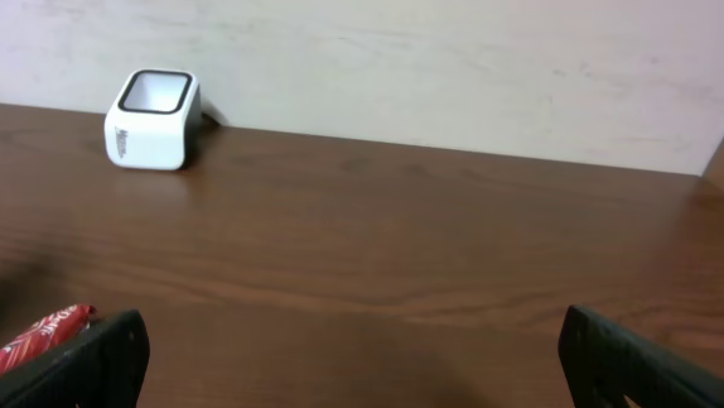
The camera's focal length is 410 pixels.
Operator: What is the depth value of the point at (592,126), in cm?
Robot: Roughly 59.7 cm
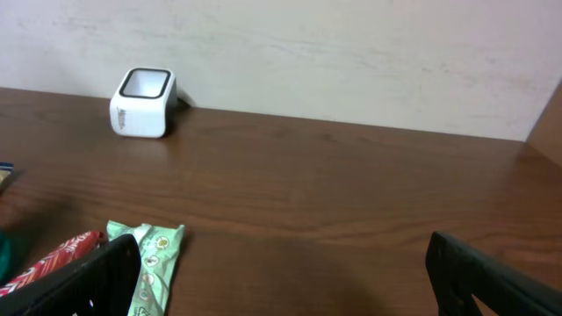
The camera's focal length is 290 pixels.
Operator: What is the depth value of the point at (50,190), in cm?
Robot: Roughly 34.9 cm
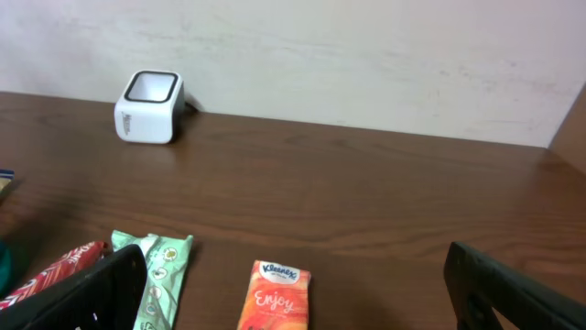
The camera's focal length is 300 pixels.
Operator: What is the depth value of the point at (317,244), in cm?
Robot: Roughly 32.5 cm
